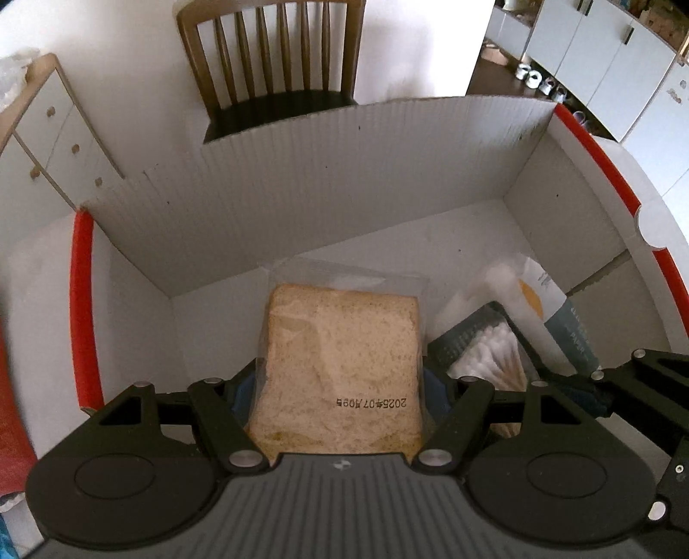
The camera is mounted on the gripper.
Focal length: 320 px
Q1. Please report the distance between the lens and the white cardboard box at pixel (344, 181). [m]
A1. In this image, the depth of the white cardboard box at pixel (344, 181) is roughly 0.162 meters.

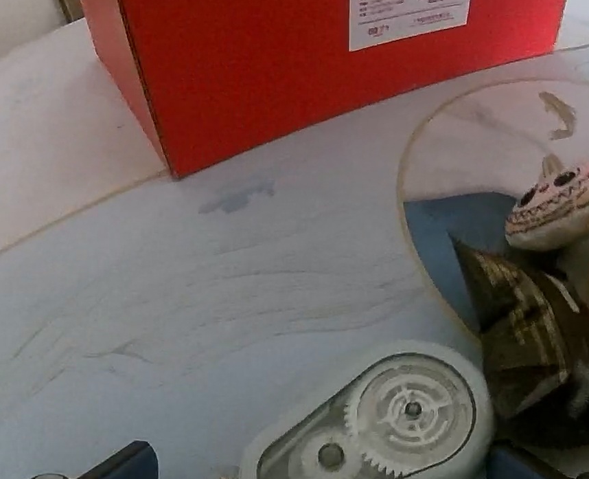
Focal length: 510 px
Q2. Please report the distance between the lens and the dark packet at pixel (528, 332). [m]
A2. In this image, the depth of the dark packet at pixel (528, 332) is roughly 0.139 meters.

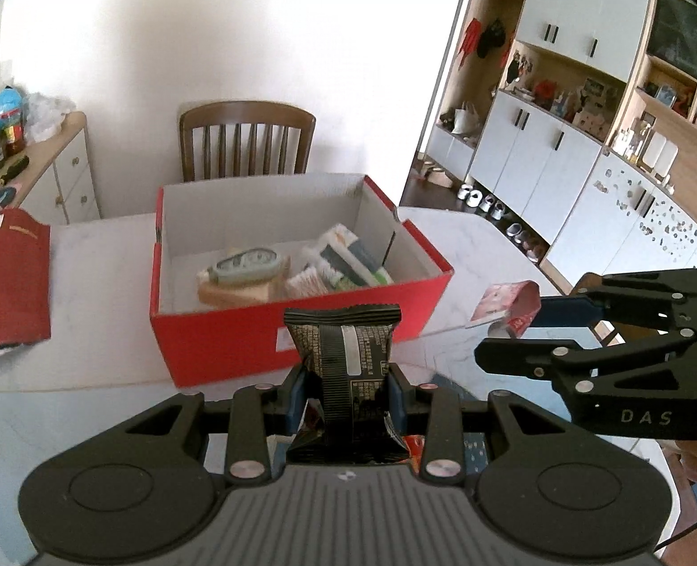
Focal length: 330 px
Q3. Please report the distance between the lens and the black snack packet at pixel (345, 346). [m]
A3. In this image, the depth of the black snack packet at pixel (345, 346) is roughly 0.139 meters.

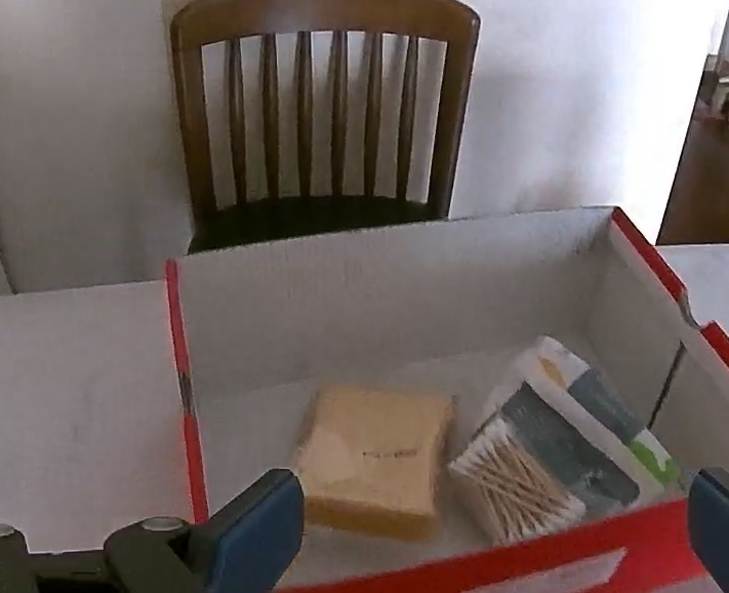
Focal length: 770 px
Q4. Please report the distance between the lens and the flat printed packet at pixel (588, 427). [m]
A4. In this image, the depth of the flat printed packet at pixel (588, 427) is roughly 0.390 meters.

